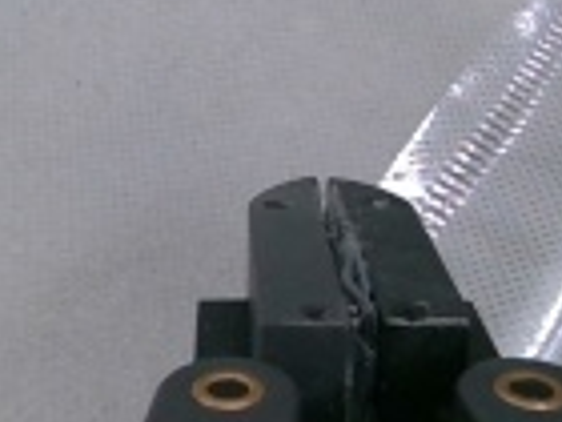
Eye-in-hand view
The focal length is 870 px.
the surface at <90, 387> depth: 5.5 in
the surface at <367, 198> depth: 4.6 in
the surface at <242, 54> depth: 7.1 in
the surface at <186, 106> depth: 6.8 in
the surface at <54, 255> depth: 6.1 in
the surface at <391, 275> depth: 3.6 in
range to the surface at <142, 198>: 6.4 in
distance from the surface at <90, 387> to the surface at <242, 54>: 3.0 in
